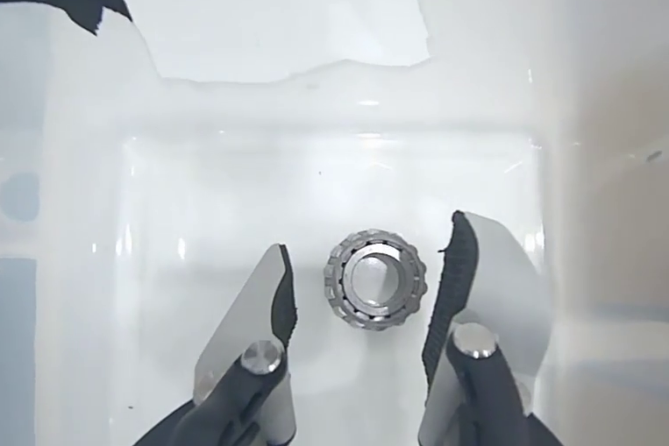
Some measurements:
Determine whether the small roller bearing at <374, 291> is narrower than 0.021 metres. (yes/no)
no
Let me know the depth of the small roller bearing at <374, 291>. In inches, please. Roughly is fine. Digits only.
6
